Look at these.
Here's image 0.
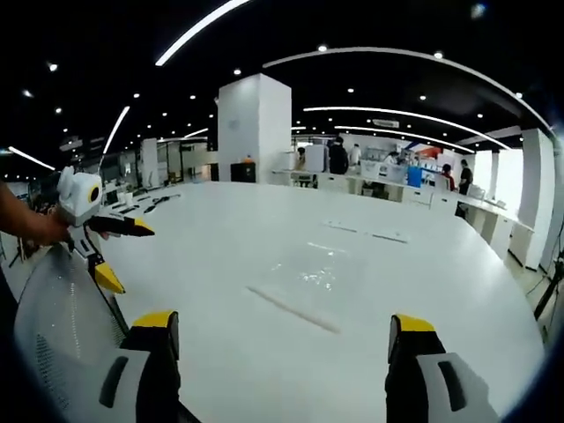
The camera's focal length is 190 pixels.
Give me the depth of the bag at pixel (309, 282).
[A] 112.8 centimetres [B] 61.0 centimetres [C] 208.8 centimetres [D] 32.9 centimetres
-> D
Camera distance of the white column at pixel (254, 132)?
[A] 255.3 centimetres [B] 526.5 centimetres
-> A
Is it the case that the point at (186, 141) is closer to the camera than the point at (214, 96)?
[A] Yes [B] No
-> B
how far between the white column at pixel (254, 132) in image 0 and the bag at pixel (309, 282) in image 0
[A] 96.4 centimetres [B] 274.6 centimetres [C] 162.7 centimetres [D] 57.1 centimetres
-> B
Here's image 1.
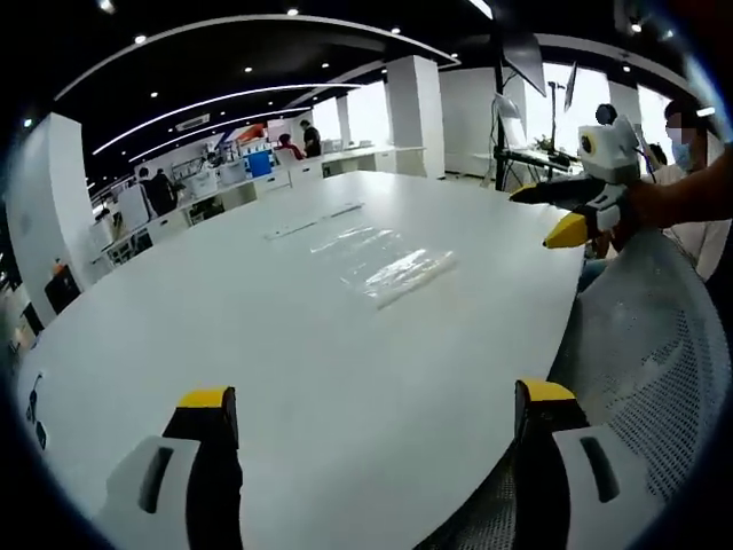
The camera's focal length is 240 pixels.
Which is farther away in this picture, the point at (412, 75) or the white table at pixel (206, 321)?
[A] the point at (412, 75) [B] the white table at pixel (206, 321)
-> A
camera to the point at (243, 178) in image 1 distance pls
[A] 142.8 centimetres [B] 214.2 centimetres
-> B
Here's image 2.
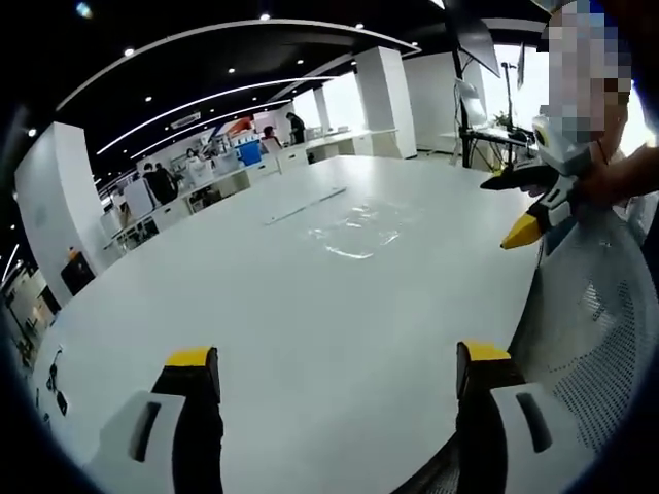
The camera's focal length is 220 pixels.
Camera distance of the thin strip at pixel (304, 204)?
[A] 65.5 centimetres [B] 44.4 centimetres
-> A
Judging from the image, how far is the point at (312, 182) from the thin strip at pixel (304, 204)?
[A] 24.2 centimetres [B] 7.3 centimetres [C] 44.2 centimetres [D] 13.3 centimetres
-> A
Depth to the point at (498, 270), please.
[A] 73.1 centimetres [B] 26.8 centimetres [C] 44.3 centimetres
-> B
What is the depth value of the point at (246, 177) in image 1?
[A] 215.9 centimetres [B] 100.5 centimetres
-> A
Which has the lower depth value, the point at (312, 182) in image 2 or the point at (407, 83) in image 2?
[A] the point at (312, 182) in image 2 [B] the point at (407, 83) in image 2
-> A
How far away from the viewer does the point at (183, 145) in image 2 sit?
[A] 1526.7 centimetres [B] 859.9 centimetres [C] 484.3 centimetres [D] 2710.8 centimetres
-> C
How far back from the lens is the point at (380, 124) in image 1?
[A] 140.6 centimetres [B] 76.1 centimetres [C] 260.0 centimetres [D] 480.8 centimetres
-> D
